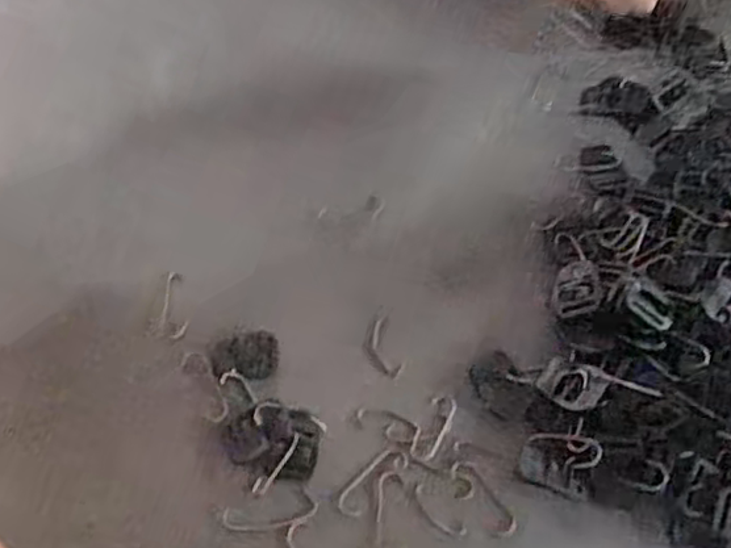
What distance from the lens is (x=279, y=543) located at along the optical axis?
1.454 feet

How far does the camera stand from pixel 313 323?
0.507 metres

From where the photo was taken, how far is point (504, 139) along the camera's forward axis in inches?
23.86

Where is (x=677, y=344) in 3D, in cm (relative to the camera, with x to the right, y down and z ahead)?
(17.9, 4.1, 49.0)

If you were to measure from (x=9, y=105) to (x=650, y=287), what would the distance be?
0.443 meters

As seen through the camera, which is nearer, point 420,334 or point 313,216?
point 420,334

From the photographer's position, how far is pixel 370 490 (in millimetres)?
459

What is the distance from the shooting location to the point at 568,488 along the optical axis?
46.1 cm

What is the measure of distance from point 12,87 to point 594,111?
415mm

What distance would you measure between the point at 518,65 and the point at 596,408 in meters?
0.263

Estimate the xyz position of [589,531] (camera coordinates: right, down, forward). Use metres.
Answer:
(0.118, 0.136, 0.454)

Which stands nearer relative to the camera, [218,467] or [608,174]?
[218,467]

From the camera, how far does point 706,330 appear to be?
1.624ft

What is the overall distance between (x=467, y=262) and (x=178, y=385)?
195 millimetres

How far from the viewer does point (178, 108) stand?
1.946 feet

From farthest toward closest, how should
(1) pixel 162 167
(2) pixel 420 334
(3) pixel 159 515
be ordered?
(1) pixel 162 167
(2) pixel 420 334
(3) pixel 159 515

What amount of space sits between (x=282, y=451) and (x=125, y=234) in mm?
184

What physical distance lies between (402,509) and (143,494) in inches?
5.48

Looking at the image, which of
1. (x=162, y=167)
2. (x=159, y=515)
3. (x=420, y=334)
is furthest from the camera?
(x=162, y=167)

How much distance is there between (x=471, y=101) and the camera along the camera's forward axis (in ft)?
2.053

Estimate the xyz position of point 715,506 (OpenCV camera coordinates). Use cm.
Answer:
(18.4, 12.2, 45.3)

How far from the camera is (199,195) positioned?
56.4 cm

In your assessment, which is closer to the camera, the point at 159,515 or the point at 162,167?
the point at 159,515
